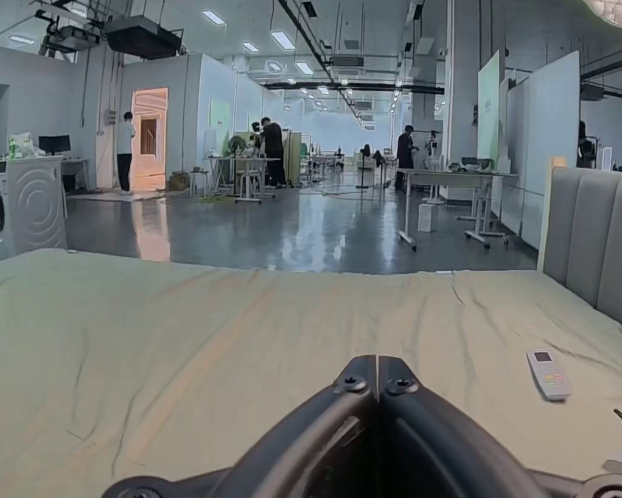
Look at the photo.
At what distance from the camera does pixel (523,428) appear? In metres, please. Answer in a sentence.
Measured from the camera, pixel (523,428) is 0.38m away.

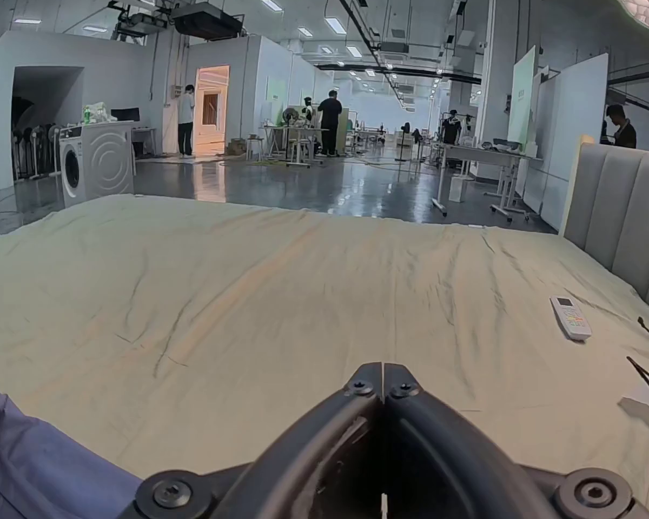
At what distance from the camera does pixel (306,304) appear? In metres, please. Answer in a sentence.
Measured from the camera, pixel (306,304) is 0.52m away.

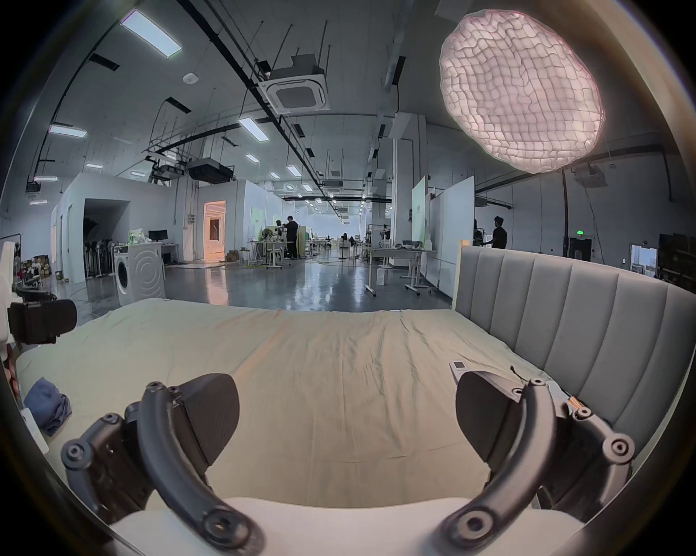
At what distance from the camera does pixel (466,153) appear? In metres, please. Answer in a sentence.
Measured from the camera, pixel (466,153) is 6.02m away.

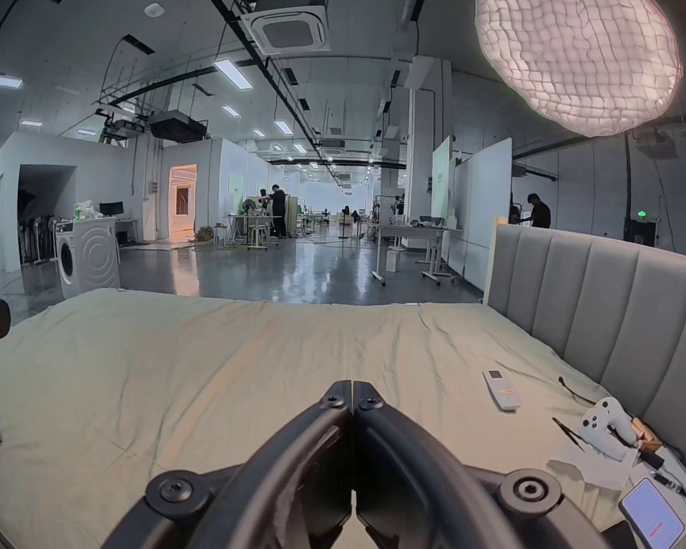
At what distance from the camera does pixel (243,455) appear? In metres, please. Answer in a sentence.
Measured from the camera, pixel (243,455) is 0.31m away.

